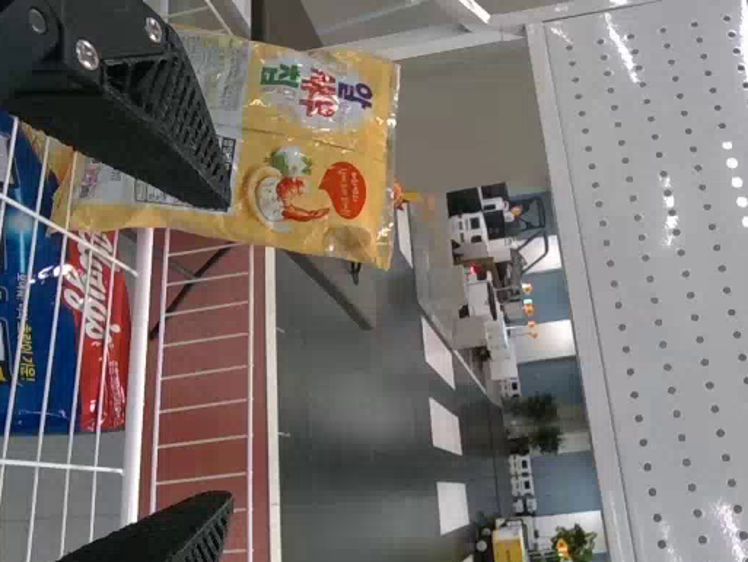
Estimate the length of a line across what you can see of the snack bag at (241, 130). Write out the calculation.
Real size ≈ 15.8 cm
Endpoints: (228, 238), (253, 43)
Apparent size = √((253 − 228)² + (238 − 43)²) = 197 px
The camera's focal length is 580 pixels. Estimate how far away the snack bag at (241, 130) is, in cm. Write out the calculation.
Depth = focal length × real size / apparent size = 580 × 15.8 / 197 = 46.5 cm
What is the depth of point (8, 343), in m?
0.389
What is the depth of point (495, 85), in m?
2.017
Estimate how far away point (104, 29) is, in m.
0.100
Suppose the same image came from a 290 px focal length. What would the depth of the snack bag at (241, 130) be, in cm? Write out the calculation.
Depth = focal length × real size / apparent size = 290 × 15.8 / 197 = 23.3 cm
